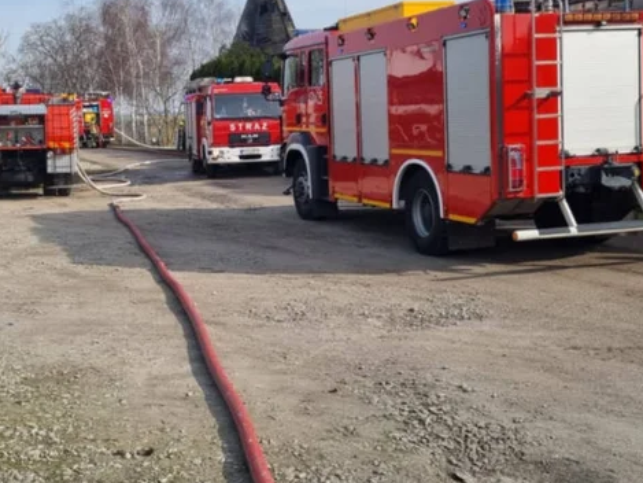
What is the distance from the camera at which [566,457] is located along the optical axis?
5.44 m

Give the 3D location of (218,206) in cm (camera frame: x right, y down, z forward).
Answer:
(-194, -66, 1978)

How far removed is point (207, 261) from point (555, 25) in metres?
4.73

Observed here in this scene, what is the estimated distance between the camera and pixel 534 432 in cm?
582

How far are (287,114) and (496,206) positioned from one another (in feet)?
23.1

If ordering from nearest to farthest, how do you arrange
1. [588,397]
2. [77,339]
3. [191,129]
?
1. [588,397]
2. [77,339]
3. [191,129]

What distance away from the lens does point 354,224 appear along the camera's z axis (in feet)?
52.9

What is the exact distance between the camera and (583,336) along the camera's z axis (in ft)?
26.8

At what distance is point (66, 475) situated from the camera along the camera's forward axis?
5078mm

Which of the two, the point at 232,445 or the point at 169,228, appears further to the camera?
the point at 169,228

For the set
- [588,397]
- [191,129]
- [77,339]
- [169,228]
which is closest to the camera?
[588,397]

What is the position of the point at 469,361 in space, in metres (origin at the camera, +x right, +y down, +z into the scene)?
(1.01, 0.82, 7.40)

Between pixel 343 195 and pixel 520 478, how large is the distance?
33.7ft

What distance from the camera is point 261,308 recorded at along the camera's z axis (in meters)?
9.45

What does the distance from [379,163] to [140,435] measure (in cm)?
852

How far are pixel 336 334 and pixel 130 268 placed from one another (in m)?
4.31

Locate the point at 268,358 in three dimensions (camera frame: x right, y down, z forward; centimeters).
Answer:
(-38, 83, 750)

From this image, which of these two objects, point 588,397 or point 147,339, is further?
point 147,339

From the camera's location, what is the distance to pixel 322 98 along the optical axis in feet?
51.1

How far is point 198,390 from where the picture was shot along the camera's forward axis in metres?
6.62

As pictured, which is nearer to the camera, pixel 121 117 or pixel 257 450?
pixel 257 450

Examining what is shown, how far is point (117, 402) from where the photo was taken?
632 cm

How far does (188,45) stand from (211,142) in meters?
30.1
